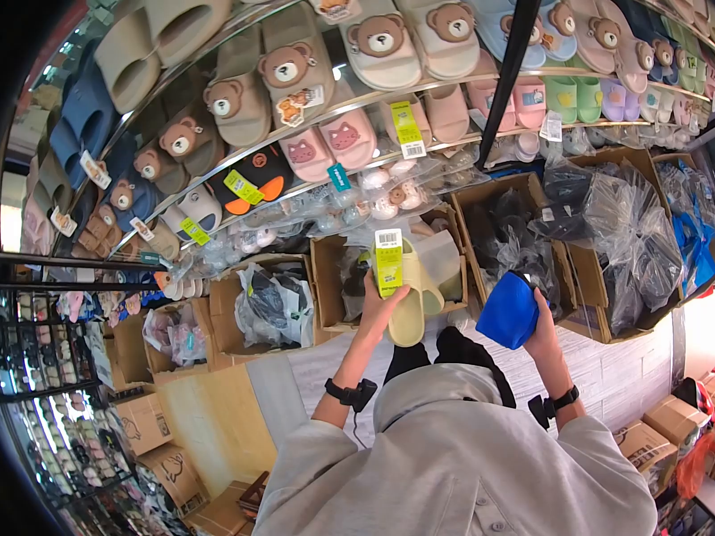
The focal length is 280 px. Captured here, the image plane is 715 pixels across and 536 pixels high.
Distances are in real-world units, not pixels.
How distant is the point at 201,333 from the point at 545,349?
1.368 metres

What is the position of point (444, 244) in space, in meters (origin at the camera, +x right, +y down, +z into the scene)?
(0.286, -0.080, 0.870)

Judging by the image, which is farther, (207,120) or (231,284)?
(231,284)

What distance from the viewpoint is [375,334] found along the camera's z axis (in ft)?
1.630

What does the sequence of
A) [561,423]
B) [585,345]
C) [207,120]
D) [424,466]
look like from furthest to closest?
[585,345], [207,120], [561,423], [424,466]

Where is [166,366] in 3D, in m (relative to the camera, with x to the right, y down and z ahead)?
(-1.237, 0.602, 1.346)

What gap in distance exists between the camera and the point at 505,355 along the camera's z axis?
1.478 meters

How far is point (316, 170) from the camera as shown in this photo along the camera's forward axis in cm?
67.4

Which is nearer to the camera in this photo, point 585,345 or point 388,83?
point 388,83

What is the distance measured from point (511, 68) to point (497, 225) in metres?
0.672

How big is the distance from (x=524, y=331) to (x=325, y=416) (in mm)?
410

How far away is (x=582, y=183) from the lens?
0.550m

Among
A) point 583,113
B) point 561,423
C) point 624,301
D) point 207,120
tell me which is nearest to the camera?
point 561,423

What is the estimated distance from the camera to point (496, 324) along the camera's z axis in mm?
473

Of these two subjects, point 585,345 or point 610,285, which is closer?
point 610,285

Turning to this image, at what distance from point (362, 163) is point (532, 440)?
0.681m

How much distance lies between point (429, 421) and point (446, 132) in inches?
24.75

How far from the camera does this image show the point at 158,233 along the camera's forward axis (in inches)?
29.98

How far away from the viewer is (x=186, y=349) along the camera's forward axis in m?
1.190

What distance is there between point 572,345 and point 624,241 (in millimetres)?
1110

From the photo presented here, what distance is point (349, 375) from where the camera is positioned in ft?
1.566

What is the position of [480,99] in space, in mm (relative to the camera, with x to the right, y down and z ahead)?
(283, -415, 525)

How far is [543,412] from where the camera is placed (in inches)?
14.58
